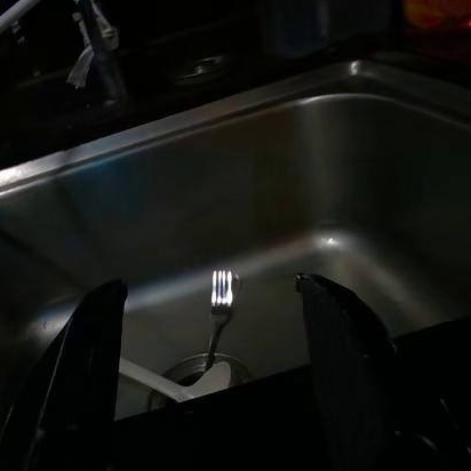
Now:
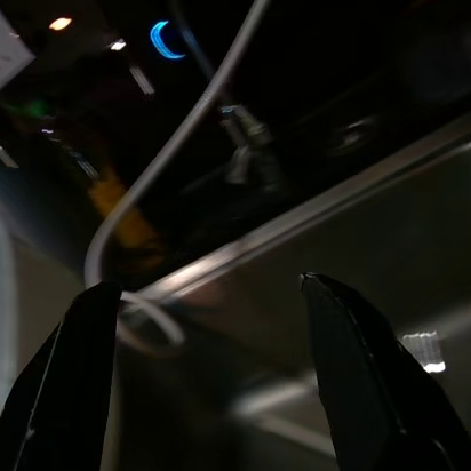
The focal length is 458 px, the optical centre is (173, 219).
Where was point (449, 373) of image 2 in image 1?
[237, 307]
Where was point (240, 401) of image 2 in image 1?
[41, 319]
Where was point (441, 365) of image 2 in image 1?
[229, 298]
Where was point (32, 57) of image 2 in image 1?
out of view
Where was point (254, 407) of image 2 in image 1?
[52, 326]
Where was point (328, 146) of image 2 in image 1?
[176, 75]
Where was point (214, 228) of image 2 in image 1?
[42, 134]
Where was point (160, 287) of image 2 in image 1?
out of view
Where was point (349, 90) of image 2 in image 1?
[207, 24]
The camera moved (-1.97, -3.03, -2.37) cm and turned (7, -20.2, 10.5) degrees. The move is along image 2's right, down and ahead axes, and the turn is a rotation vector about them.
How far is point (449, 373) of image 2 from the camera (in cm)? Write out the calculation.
Same point in image 1: (237, 307)
Lens distortion: too large to triangulate
Depth by eye ≈ 44.7 cm
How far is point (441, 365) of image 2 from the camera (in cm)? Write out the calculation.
Same point in image 1: (229, 298)
Lens distortion: small
Corrected for the turn = (229, 298) rotated by (-7, 20.2, -10.5) degrees = (434, 341)
Shift in y = 341 − 365 = -24 px
Pixels from centre = 341 − 219 = 122 px
Depth = (focal length × move down − pixels from centre × move ahead) / shift = (458 × (-3.03) − 122 × (-2.37)) / (-24) = (-1387.74 − (-289.14)) / (-24) = -1098.6 / (-24) = 45.8 cm
